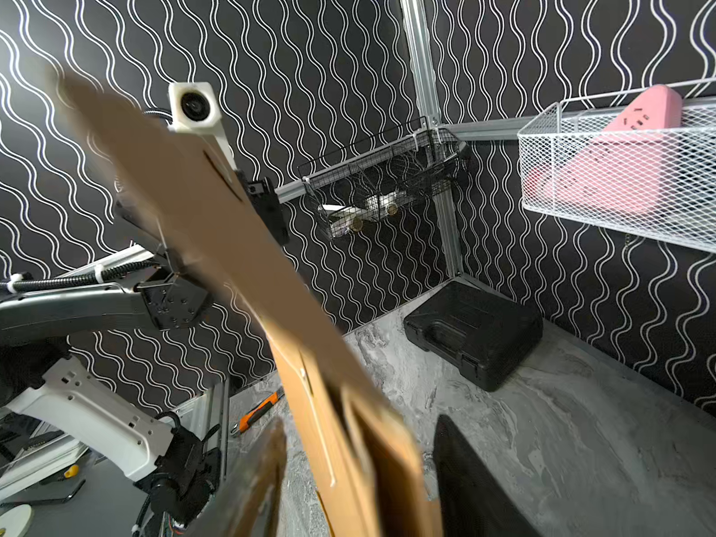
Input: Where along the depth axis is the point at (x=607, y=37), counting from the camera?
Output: The point at (x=607, y=37) sits about 15.8 inches away.
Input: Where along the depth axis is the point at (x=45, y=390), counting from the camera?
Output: The point at (x=45, y=390) sits about 14.6 inches away.
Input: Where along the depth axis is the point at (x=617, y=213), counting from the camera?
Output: The point at (x=617, y=213) sits about 13.3 inches away.
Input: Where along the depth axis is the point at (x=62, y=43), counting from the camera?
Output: The point at (x=62, y=43) sits about 19.7 inches away.
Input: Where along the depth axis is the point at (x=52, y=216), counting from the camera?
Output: The point at (x=52, y=216) sits about 22.2 inches away.
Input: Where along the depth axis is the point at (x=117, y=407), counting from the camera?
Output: The point at (x=117, y=407) sits about 17.1 inches away.
